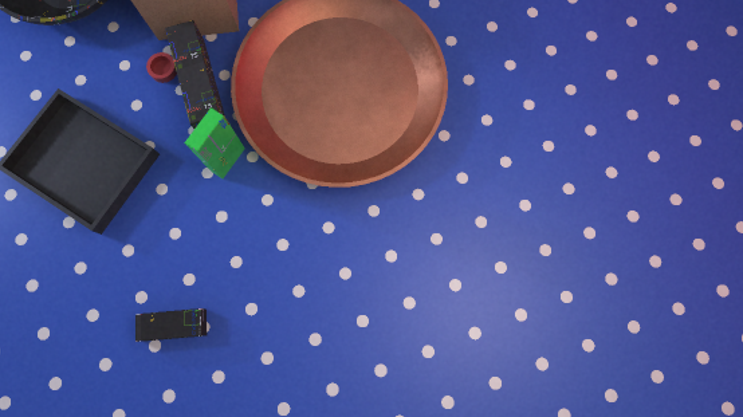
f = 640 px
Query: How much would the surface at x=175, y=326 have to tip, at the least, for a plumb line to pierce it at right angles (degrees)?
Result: 0°
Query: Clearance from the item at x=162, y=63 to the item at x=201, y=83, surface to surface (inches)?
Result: 0.2 inches
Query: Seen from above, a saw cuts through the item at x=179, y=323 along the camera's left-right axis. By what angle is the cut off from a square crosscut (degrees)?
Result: 81°
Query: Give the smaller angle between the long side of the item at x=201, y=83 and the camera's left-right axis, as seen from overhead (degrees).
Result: 72°
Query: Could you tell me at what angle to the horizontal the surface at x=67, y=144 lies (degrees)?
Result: 0°
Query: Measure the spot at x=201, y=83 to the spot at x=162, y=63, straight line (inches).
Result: 3.3 inches
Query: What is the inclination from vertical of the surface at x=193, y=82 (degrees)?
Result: 90°
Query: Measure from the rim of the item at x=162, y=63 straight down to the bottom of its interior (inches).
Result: 0.4 inches
